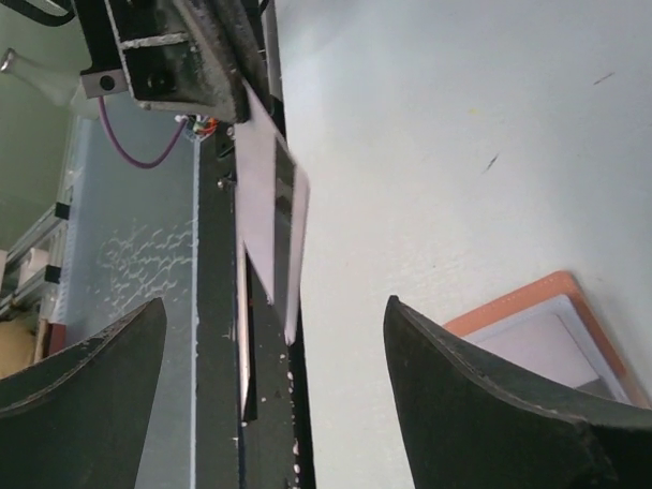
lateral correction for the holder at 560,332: right
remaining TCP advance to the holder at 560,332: 32 millimeters
